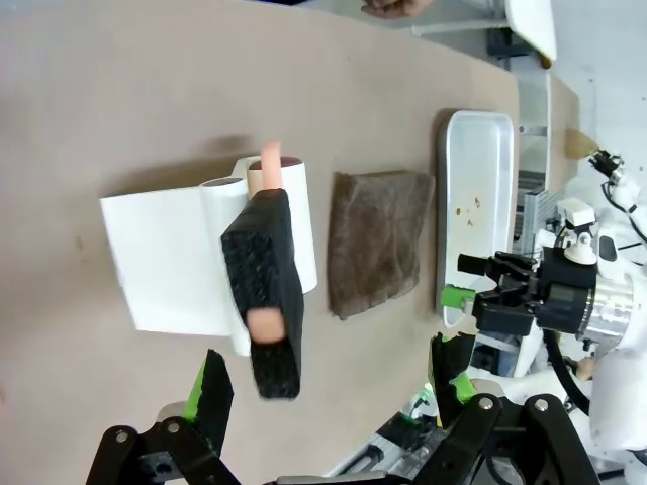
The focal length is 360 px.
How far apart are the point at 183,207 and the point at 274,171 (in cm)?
6.1

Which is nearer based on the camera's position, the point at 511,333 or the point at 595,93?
the point at 511,333

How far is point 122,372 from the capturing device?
245mm

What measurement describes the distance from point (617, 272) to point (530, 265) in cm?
10.9

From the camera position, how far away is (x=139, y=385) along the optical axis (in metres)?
0.257

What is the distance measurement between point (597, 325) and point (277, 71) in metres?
0.382

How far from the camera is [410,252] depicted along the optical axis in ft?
1.541

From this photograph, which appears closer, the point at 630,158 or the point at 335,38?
the point at 335,38

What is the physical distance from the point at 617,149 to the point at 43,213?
3970mm

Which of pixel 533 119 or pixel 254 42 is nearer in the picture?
pixel 254 42

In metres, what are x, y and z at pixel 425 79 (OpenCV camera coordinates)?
(0.129, -0.248, 0.444)

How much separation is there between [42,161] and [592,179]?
389.8 centimetres

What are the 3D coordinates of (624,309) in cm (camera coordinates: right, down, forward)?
(28.4, 4.7, 27.0)

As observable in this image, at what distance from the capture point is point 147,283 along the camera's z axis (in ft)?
0.752

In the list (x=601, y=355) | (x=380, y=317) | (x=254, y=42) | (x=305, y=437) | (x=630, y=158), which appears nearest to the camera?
(x=254, y=42)

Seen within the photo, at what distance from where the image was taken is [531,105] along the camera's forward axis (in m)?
2.985

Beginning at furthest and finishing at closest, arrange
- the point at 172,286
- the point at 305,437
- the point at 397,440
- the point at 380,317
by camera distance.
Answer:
the point at 397,440
the point at 380,317
the point at 305,437
the point at 172,286

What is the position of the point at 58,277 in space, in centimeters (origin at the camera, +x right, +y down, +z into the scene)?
(-18.3, 1.1, 19.8)

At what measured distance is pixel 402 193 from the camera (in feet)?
1.401

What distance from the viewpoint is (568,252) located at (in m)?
0.313

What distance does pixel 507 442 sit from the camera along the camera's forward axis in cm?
9.3

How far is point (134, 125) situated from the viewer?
0.706 ft

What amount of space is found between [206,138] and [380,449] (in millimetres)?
874
